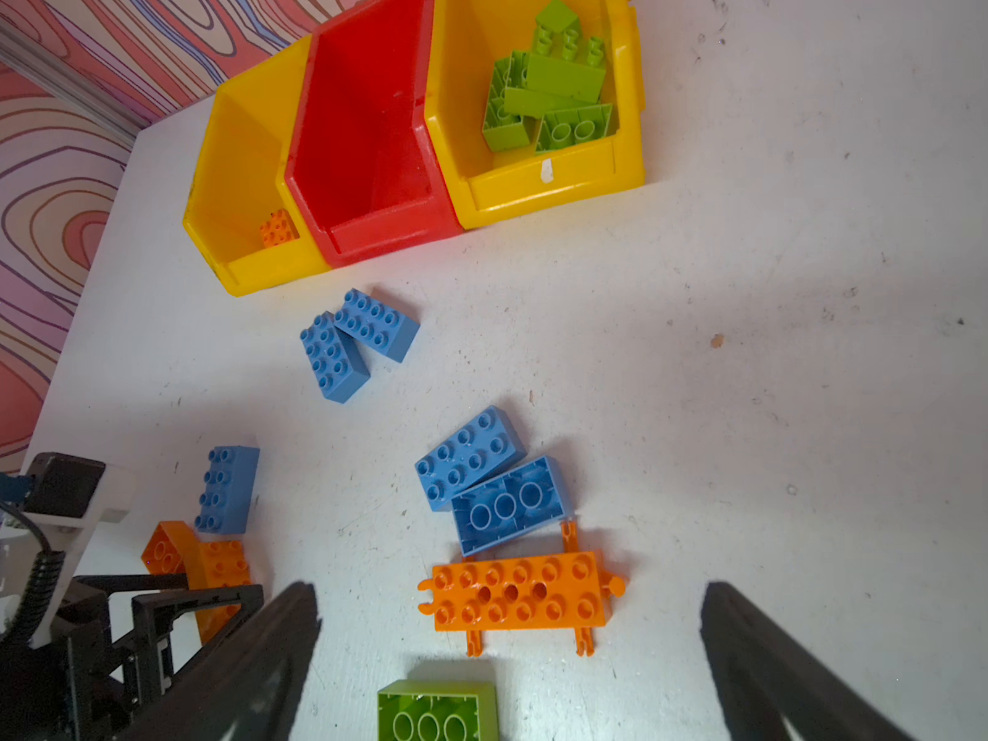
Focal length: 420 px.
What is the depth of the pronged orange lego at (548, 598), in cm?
22.7
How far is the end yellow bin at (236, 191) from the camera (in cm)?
36.2
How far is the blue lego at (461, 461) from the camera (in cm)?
25.9
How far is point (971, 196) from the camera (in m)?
0.205
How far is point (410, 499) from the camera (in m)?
0.280
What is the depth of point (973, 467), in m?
0.178
